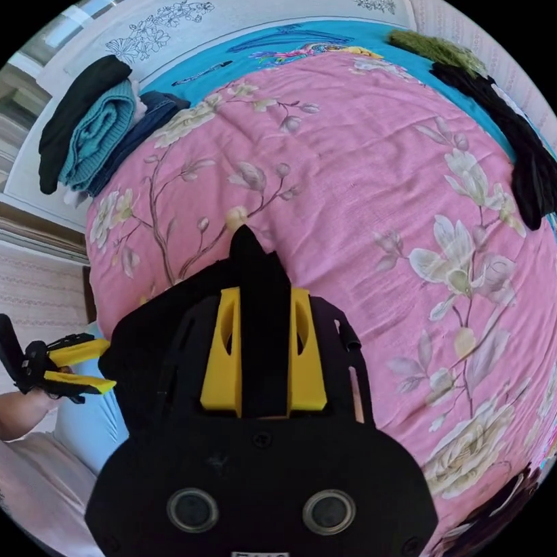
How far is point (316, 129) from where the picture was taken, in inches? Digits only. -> 7.6
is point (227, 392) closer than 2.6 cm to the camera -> No
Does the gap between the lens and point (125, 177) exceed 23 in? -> No
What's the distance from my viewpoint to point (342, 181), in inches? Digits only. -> 6.9
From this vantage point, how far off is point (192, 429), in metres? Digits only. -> 0.040
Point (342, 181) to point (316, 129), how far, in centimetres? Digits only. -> 9.0
